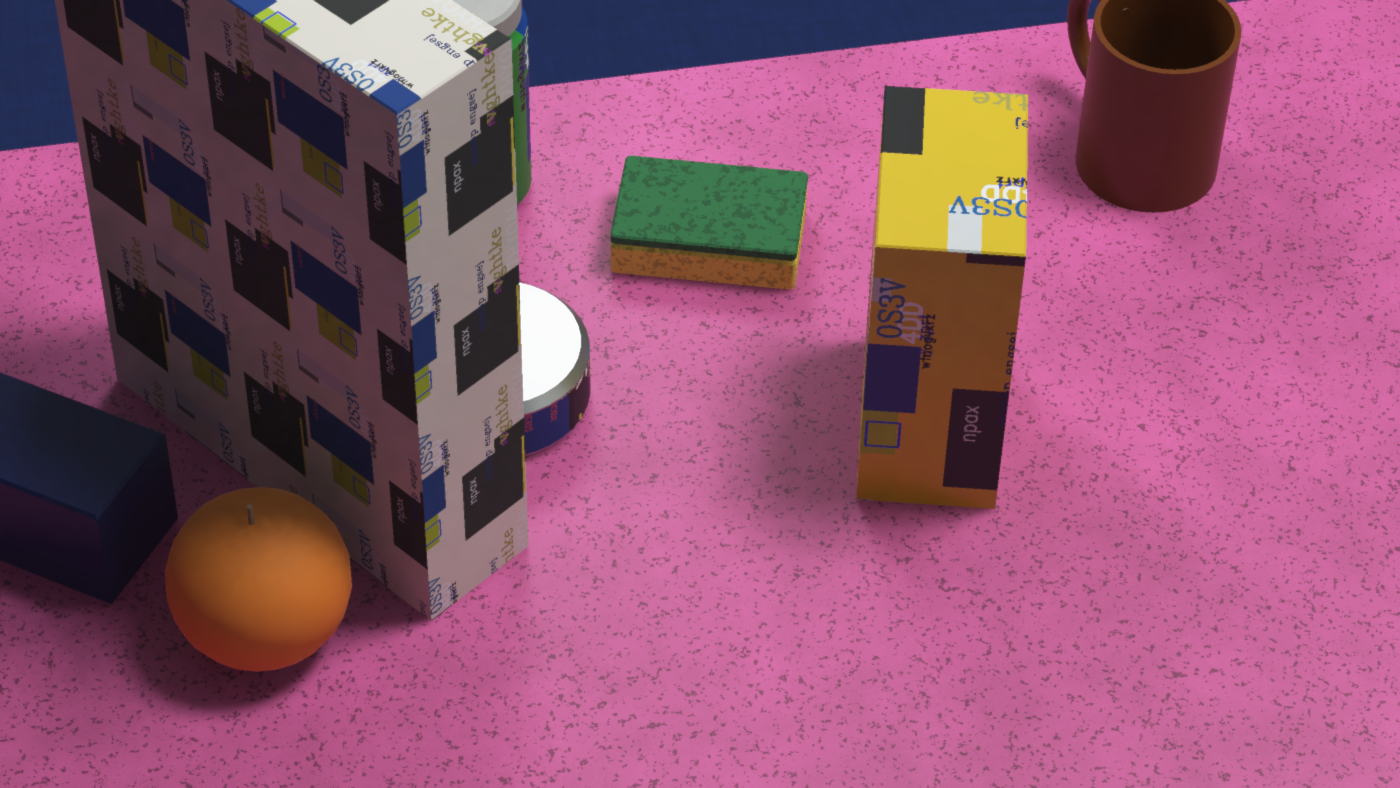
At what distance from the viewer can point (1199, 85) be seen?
1520mm

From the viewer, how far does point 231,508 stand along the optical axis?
1.347 meters

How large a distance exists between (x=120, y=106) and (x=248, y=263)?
83mm

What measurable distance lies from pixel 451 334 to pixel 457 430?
0.183 feet

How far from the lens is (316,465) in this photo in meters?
1.392

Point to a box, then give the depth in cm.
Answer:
[943,295], 135.1 cm

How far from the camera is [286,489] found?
1426mm

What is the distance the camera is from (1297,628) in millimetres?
1402

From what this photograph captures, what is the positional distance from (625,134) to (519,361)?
0.293 m

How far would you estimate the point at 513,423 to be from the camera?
1362 mm

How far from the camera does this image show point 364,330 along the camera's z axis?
1.295 metres

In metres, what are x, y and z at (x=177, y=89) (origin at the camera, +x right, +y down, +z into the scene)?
(-0.205, -0.119, 1.295)

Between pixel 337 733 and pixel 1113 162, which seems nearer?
pixel 337 733

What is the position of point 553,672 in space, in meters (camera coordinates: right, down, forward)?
(-0.061, 0.116, 1.380)

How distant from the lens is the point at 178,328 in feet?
4.641

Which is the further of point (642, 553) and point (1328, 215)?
point (1328, 215)

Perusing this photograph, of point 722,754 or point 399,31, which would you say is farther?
point 722,754

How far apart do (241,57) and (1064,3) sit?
1.629m
